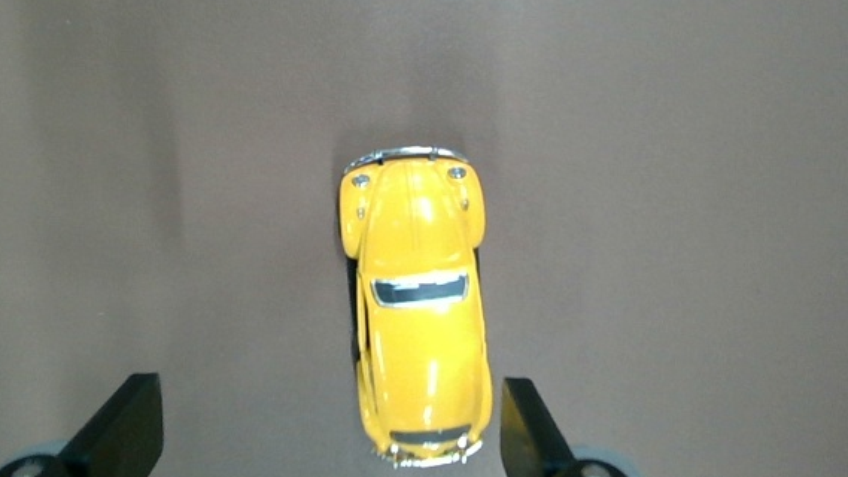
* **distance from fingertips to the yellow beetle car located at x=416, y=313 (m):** 0.032
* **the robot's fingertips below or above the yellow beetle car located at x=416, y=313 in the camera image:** below
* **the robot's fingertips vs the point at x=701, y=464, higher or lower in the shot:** higher
